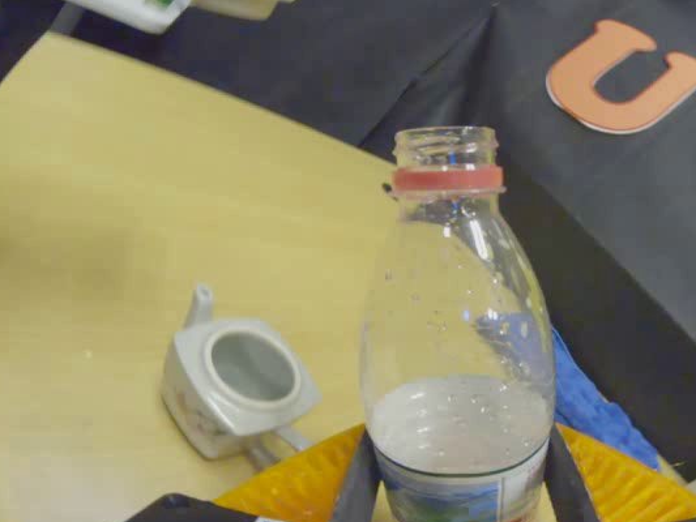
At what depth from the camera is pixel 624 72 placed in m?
0.678

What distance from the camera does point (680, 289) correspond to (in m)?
0.490

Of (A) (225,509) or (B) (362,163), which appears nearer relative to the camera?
(A) (225,509)

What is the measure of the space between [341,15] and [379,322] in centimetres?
112.2

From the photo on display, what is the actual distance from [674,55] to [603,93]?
0.208 metres

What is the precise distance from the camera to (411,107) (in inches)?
44.20

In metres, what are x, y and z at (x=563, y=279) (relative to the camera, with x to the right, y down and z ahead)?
(0.369, 0.040, 0.657)

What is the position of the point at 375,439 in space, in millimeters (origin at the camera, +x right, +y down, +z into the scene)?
(5, 62, 120)

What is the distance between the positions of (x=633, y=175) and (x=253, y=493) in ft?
2.488

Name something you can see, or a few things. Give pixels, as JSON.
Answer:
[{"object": "clear water bottle", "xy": [456, 341]}, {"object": "white teapot", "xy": [234, 388]}]

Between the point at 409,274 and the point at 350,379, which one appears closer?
the point at 409,274

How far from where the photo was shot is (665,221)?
21.00 inches

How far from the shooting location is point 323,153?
793mm

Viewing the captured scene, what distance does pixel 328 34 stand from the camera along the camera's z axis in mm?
975

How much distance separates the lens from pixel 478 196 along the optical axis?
104 mm

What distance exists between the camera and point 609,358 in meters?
0.570

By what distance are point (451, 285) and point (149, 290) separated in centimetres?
27.7

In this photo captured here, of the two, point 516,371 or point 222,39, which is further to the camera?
point 222,39
